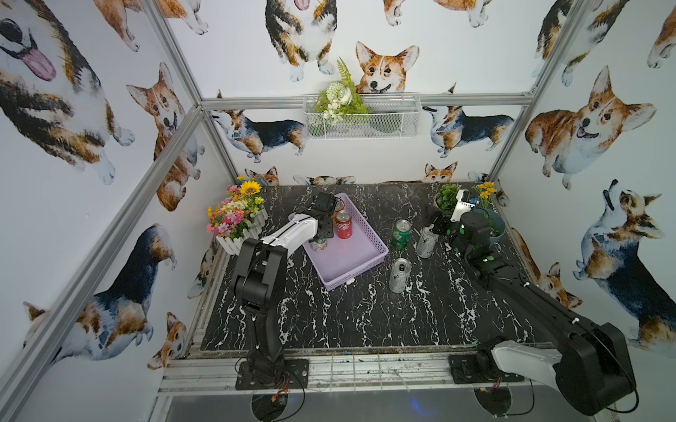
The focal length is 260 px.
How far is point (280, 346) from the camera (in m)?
0.663
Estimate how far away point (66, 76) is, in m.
0.506
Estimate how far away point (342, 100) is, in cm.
78.7
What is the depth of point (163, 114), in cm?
76.5
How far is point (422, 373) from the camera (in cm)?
75.6
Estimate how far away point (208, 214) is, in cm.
92.4
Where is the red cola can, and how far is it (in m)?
(344, 218), 0.975 m
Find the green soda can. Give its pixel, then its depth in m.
(401, 235), 0.956 m
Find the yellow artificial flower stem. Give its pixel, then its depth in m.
(485, 189), 0.963 m
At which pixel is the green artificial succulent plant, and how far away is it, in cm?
(447, 197), 99.8 cm
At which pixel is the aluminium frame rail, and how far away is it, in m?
(193, 377), 0.761 m
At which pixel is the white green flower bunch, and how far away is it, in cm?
(340, 98), 79.2 cm
